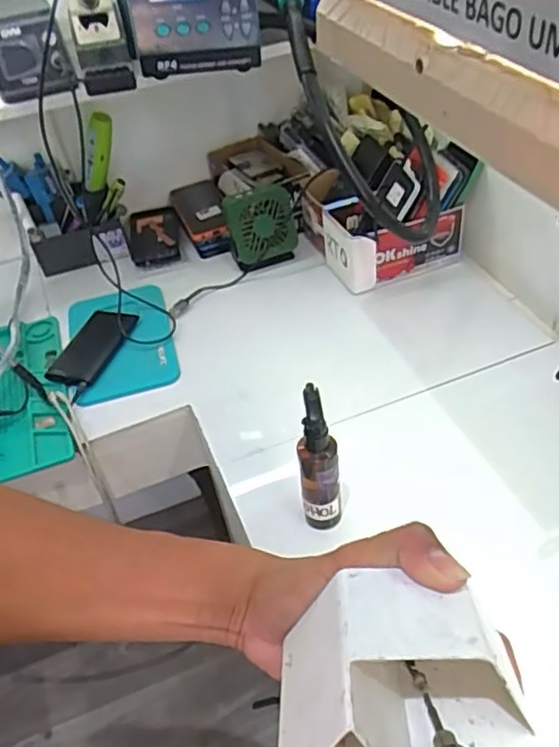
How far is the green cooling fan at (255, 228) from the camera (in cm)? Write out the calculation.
Edges: (253, 188), (271, 265)
Actual size ≈ 12.0 cm
Apparent size = √((271 - 253)² + (265 - 188)²) = 79 px
Focal length ≈ 630 px
Distance from the camera = focal length × actual size / apparent size = 630 × 12.0 / 79 = 95.7 cm
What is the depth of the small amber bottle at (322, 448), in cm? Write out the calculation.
Edges: (310, 383), (325, 530)
Actual size ≈ 14.1 cm
Apparent size = √((325 - 310)² + (530 - 383)²) = 148 px
Distance from the camera = focal length × actual size / apparent size = 630 × 14.1 / 148 = 60.0 cm
